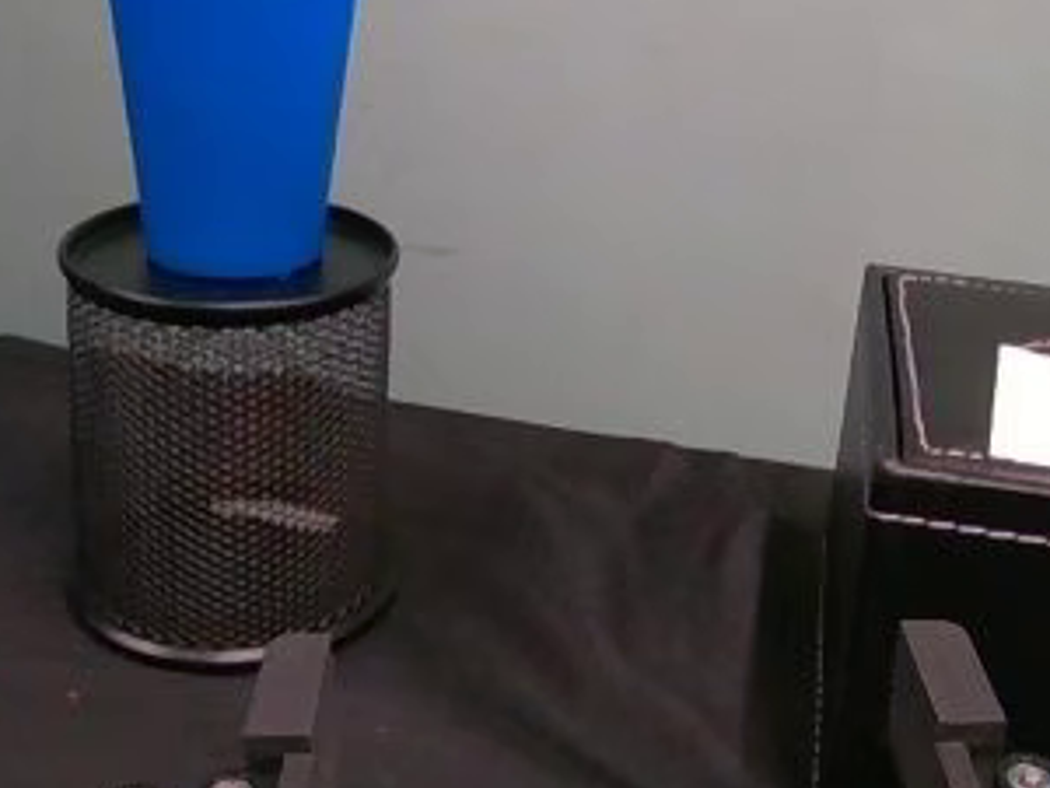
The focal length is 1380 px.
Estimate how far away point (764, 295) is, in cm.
76.1
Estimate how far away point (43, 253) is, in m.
0.843
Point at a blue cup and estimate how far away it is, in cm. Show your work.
Pixel: (229, 8)
Endpoints: (127, 96), (341, 96)
Size in pixels = 341 − 127 = 214 px
Actual size ≈ 4.9 cm
Distance from the camera = focal length × actual size / size in pixels = 1380 × 4.9 / 214 = 31.6 cm
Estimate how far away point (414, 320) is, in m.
0.806
